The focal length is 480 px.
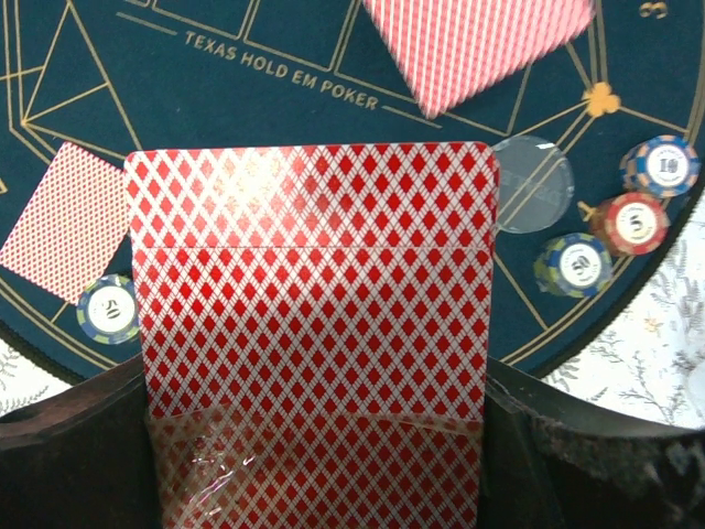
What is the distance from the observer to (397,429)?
0.086 m

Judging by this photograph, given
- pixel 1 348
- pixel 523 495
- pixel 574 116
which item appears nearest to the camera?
pixel 523 495

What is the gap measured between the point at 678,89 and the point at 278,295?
37.2 cm

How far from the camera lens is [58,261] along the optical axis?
0.937ft

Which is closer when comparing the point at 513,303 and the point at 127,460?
the point at 127,460

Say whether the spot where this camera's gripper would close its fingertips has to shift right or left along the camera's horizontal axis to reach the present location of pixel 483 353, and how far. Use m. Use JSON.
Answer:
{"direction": "right", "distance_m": 0.035}

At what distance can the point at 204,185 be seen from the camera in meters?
0.082

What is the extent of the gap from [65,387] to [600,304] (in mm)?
353

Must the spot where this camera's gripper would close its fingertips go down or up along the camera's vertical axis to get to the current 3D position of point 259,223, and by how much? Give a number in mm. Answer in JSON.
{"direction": "up", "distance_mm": 27}

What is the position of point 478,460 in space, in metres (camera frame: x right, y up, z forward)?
(0.023, -0.036, 0.089)

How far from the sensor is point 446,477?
0.087 metres

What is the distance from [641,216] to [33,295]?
1.276ft

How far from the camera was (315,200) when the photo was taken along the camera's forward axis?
0.269ft

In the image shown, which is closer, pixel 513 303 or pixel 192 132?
pixel 192 132

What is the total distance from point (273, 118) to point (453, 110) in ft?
0.390

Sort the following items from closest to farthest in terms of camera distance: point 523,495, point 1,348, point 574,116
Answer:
point 523,495 → point 1,348 → point 574,116

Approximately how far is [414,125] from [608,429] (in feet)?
0.912

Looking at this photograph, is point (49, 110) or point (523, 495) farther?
point (49, 110)

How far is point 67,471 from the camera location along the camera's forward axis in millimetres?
59

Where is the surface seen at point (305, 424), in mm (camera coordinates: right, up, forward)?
(-9, -29, 86)

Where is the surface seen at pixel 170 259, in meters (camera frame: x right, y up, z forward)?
(-0.032, 0.001, 0.082)

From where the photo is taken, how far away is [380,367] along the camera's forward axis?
85mm

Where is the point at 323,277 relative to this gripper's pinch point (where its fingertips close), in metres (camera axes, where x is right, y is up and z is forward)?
(0.008, 0.018, -0.066)

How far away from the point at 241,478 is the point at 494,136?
0.957ft

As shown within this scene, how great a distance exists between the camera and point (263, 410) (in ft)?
0.282

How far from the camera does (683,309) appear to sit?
341 mm

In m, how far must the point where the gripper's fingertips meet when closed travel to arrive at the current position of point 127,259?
0.194
